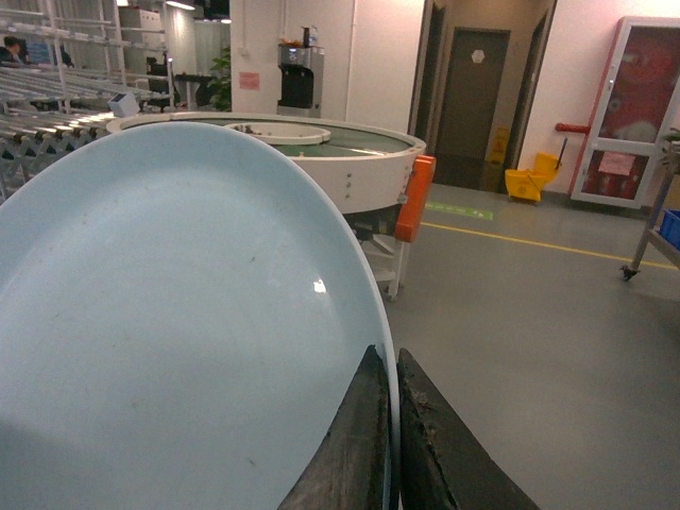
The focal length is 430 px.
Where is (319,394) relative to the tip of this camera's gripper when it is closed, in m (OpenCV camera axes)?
(-0.016, 0.009, 0.002)

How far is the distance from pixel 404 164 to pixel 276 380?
1.695m

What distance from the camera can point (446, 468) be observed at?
0.214 feet

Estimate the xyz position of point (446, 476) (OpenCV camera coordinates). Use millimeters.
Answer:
(15, 32, 64)

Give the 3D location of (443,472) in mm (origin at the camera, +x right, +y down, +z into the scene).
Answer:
(15, 32, 65)

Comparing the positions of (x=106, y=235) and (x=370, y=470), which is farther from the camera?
(x=106, y=235)

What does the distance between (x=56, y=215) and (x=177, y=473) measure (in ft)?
0.329

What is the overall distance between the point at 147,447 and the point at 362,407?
0.263 ft

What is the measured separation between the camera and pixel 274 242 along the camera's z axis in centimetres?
12.6

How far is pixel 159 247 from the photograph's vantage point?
14.3 cm

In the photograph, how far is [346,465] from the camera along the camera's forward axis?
2.56 inches

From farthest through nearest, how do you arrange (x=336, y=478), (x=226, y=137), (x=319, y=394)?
1. (x=226, y=137)
2. (x=319, y=394)
3. (x=336, y=478)

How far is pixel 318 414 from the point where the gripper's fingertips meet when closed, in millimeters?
20

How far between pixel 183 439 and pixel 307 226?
2.73 inches

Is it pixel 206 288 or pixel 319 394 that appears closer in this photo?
pixel 319 394

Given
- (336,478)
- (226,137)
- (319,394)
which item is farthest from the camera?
(226,137)

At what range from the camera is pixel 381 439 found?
0.236 feet

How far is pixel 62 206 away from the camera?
0.494ft

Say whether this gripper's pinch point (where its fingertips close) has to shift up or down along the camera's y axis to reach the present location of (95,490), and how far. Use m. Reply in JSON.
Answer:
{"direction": "down", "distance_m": 0.041}

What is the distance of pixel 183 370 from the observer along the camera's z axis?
0.127 meters

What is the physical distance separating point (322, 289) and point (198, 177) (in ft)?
0.201

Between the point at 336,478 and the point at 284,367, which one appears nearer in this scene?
the point at 336,478

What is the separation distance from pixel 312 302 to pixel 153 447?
6.2 cm

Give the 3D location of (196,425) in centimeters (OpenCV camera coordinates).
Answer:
(-4.2, 4.5, 12.0)

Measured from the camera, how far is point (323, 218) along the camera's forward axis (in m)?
0.112

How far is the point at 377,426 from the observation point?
0.074m

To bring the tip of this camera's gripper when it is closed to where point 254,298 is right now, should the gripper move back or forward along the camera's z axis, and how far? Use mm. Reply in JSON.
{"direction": "forward", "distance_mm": 24}
